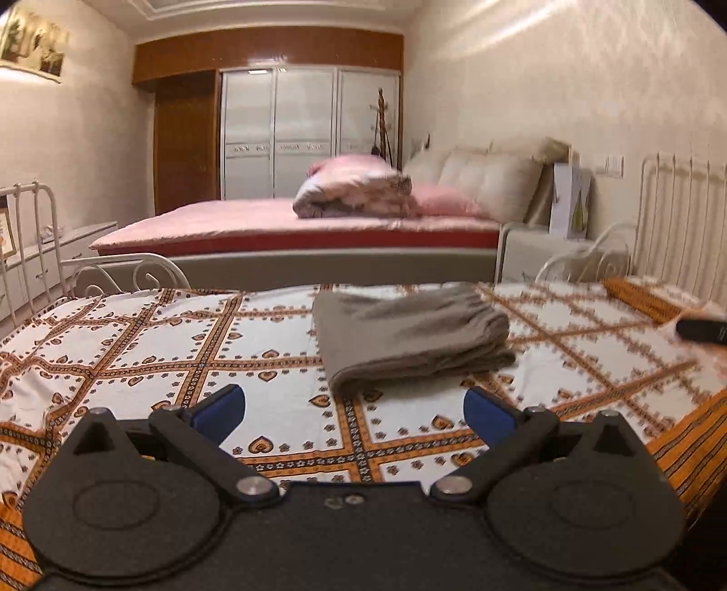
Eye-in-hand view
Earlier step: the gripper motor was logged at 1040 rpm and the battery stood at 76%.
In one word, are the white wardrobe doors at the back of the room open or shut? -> Shut
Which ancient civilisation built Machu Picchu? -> Machu Picchu was built by the Inca.
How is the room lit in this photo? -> It has warm indoor light, with bright streaks on the upper part of the right wall.
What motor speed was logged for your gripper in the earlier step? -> 1040 rpm
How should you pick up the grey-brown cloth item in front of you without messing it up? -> Grip all of its layers together and lift slowly so that it doesn't come undone.
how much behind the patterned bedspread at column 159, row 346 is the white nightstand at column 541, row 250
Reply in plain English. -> Around 68 cm deeper.
